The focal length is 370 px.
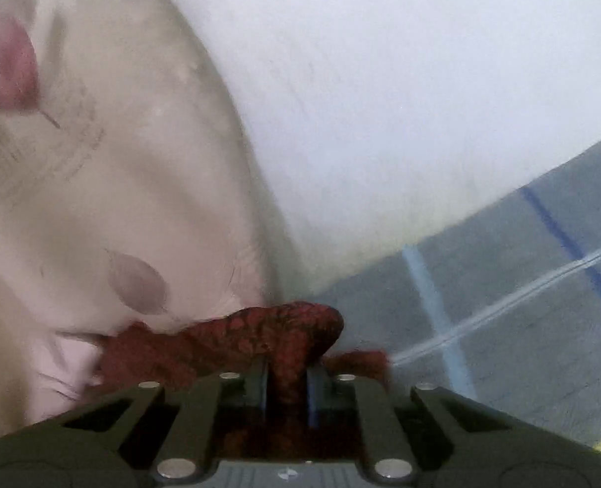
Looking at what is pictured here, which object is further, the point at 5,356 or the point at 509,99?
the point at 5,356

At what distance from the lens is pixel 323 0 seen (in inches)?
8.56

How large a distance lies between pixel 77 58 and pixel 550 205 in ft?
1.184

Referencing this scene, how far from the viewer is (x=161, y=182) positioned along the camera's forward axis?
286mm

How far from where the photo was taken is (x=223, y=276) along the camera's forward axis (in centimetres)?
33.6

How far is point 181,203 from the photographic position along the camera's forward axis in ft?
0.965

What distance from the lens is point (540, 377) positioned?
0.137 metres

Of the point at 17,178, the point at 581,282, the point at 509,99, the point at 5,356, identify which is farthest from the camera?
the point at 5,356

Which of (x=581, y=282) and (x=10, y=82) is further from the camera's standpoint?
(x=10, y=82)

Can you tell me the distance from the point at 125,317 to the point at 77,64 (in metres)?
0.253

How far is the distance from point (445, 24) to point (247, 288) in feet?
0.863

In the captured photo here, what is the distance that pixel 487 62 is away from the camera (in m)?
0.219

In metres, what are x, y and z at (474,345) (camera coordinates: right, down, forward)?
(0.094, 0.053, 0.176)

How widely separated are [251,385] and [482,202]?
0.820 ft

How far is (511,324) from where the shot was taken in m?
0.169

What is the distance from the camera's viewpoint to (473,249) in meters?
0.223

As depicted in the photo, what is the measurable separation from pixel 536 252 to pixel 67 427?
9.10 inches

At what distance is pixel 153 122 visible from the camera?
249mm

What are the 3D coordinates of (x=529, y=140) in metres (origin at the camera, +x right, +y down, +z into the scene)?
(0.178, -0.084, 0.241)

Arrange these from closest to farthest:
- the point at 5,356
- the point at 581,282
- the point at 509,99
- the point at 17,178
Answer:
the point at 581,282 → the point at 509,99 → the point at 17,178 → the point at 5,356

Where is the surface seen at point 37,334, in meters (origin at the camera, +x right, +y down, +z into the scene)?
(-0.402, 0.131, 0.448)

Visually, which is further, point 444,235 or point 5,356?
point 5,356

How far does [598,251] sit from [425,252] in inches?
4.81
